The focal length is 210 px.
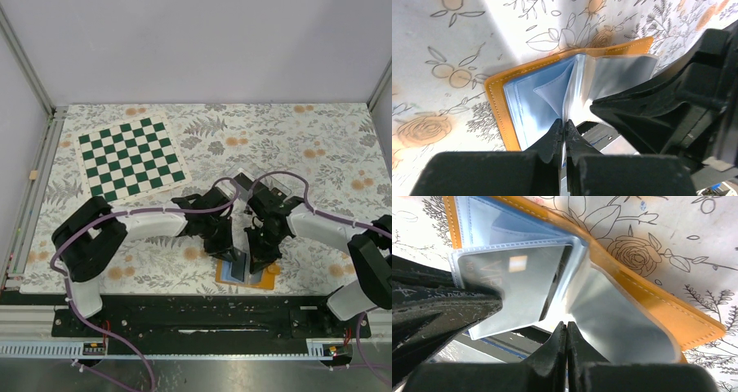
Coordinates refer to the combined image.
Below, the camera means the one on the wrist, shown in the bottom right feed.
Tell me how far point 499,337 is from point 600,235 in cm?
20.8

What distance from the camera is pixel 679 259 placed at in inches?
3.83

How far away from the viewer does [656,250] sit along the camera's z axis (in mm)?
99

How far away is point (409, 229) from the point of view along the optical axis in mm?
160

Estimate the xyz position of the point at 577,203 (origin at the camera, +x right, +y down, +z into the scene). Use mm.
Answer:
(5, -40, 95)

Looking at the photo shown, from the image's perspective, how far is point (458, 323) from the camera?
10.8 cm

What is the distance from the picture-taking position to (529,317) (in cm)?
14.8

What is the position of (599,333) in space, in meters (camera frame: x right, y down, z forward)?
(0.021, 0.024, 0.128)

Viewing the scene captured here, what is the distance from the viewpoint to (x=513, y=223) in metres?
0.105

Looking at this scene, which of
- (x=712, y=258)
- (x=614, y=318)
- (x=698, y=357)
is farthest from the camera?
(x=698, y=357)

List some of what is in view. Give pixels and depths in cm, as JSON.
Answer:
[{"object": "dark credit card", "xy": [515, 275], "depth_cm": 10.8}, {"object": "orange cover", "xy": [673, 312], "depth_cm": 9.6}]

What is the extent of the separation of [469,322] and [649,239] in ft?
0.325

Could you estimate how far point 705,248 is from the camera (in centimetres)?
8.9

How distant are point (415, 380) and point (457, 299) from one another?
0.066 metres

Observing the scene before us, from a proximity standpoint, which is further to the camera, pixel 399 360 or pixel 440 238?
pixel 440 238

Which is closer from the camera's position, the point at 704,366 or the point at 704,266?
the point at 704,266

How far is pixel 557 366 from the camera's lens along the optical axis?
71 mm

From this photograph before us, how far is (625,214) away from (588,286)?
4.2cm
